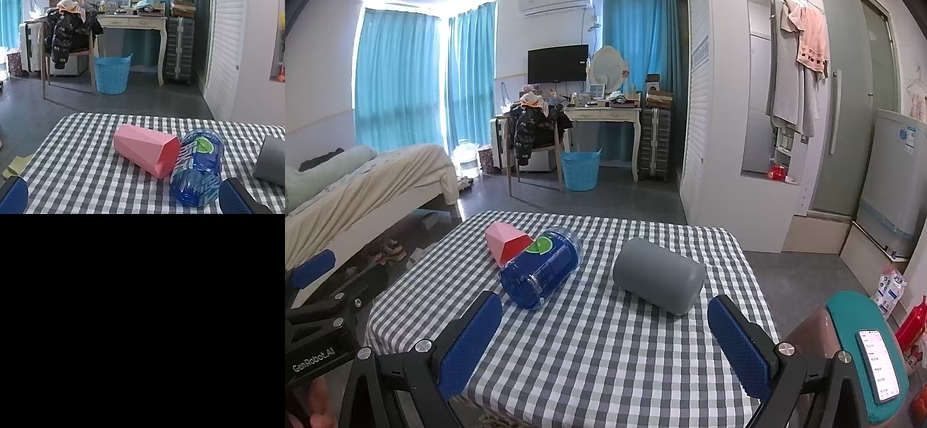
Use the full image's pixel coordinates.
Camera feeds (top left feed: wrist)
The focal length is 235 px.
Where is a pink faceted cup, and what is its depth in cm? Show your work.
Pixel: (144, 150)
Edges: (140, 167), (149, 129)
Size in the image = √((149 − 140)² + (167 − 129)²) = 39 px
Physical size ≈ 5.9 cm
Depth = focal length × physical size ÷ size in the image = 235 × 5.9 ÷ 39 = 35.6 cm
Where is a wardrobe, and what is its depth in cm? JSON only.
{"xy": [226, 3], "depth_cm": 141.5}
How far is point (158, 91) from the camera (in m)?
2.244
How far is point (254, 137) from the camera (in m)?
0.443
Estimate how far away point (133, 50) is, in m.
2.688
